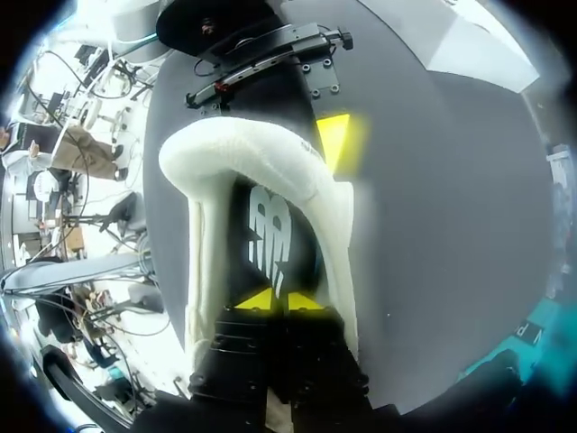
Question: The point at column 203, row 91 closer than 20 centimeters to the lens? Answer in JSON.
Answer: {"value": true}

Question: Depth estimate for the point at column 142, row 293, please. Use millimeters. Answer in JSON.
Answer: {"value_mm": 792}

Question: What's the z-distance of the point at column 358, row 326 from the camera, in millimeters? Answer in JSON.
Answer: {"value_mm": 143}

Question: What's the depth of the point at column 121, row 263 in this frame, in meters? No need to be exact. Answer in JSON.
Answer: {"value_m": 0.64}

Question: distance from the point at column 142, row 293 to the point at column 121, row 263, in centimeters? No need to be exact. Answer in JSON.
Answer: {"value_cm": 26}

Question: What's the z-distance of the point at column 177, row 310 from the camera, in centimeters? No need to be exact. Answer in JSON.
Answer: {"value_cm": 19}

